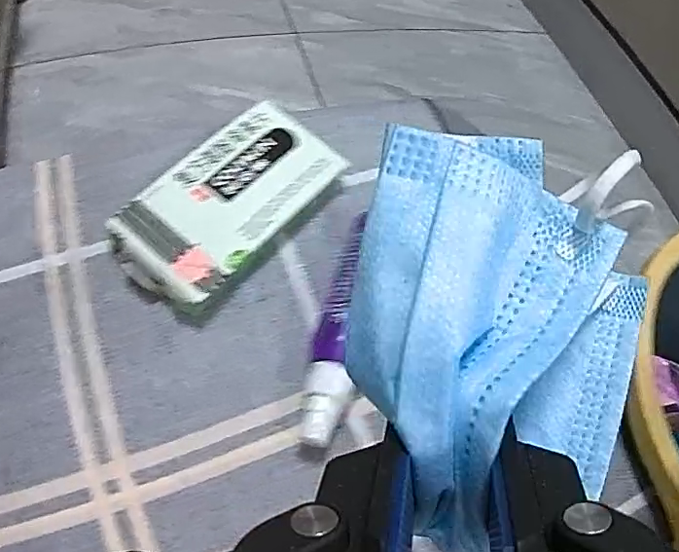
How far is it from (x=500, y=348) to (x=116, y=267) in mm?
253

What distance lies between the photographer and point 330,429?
10.49 inches

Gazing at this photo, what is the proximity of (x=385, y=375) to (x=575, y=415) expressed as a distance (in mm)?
47

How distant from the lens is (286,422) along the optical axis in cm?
28.2

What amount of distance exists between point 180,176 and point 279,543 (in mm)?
271

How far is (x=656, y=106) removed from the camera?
0.731 meters

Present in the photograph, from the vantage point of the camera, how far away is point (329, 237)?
33.9 centimetres

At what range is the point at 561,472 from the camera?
0.085 meters

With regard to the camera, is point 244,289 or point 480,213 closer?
point 480,213

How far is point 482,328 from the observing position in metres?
0.102

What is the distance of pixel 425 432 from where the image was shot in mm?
95

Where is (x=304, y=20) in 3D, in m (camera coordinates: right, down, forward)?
(-0.060, -0.364, 0.810)

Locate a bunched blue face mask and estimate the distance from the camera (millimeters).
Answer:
(482, 325), 102 millimeters

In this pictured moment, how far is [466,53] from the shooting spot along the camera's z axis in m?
0.839

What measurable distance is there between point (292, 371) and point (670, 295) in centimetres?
28.0

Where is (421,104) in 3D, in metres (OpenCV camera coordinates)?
(0.056, -0.121, 0.407)

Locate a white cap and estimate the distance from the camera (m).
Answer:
[326, 401], 0.268 m

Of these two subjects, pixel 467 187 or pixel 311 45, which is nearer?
pixel 467 187

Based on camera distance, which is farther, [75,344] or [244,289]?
[244,289]
